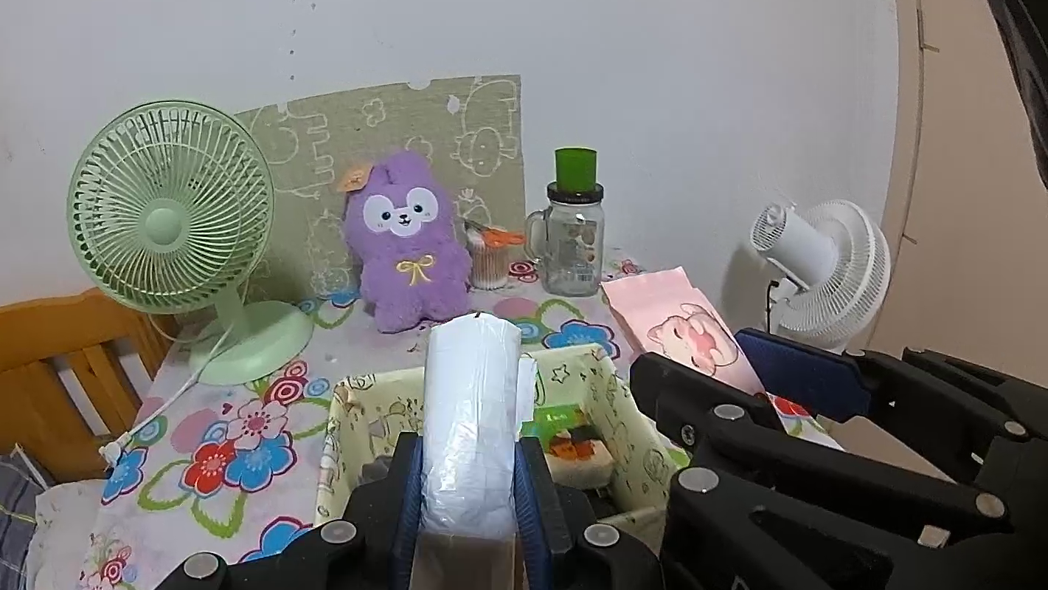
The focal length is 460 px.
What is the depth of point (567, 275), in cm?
56.2
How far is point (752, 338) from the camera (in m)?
0.13
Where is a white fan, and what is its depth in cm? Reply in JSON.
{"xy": [828, 251], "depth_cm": 58.9}
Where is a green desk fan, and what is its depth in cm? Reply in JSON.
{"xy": [172, 187], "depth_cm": 32.6}
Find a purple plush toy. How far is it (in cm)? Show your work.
Pixel: (398, 224)
Edges: (359, 256), (452, 226)
Span in pixels = √((452 − 359)² + (256 − 226)²) = 98 px
Actual span ≈ 11.9 cm
Distance from the camera = focal length × actual span ÷ span in pixels = 460 × 11.9 ÷ 98 = 55.9 cm
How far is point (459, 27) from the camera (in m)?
0.50
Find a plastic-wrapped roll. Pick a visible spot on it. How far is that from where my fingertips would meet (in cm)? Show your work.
Where the fingertips would meet: pixel (461, 448), depth ≈ 13.1 cm
Plastic-wrapped roll: pixel (472, 361), depth ≈ 12.2 cm
Forward = object depth − fingertip depth = 12.2 − 13.1 = -0.9 cm
Right of the fingertips ≈ 0.3 cm
Down from the fingertips ≈ -2.6 cm
Total distance = √(forward² + right² + down²) = √((-0.9)² + 0.3² + (-2.6)²) = 2.8 cm
